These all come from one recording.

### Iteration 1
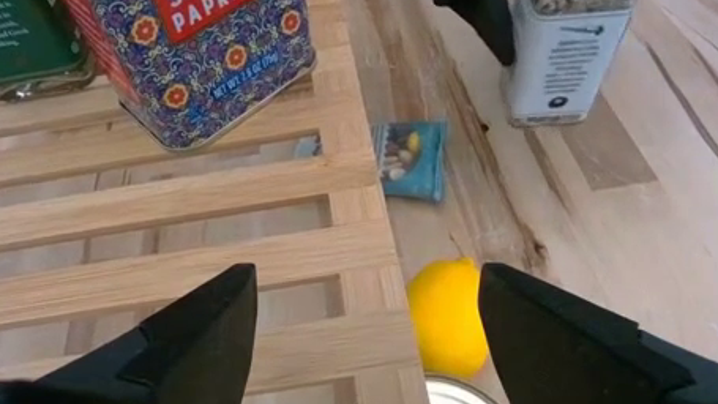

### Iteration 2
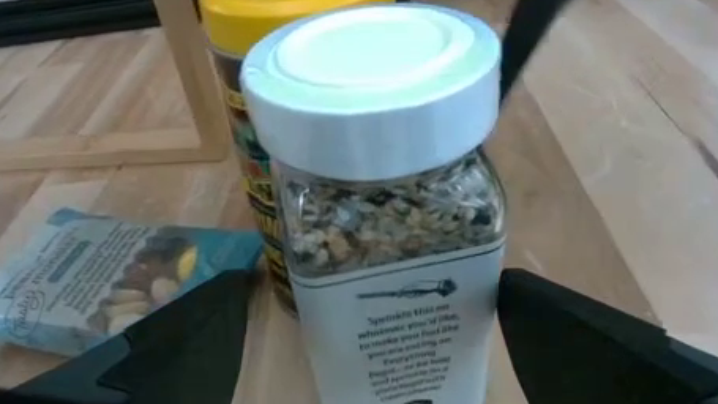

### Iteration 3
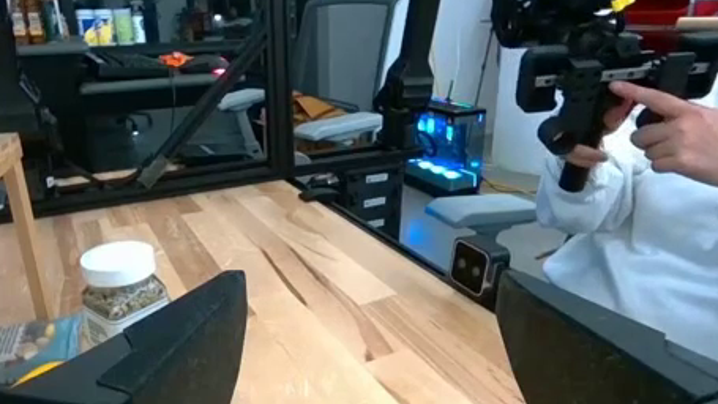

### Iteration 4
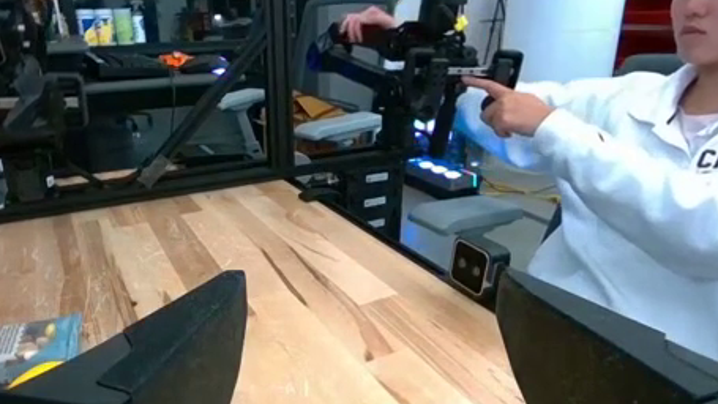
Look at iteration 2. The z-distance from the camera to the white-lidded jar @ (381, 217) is 0.090 m.
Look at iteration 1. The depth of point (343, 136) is 0.165 m.
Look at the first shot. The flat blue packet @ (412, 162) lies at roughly 0.352 m from the camera.
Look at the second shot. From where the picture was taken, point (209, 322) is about 0.081 m away.
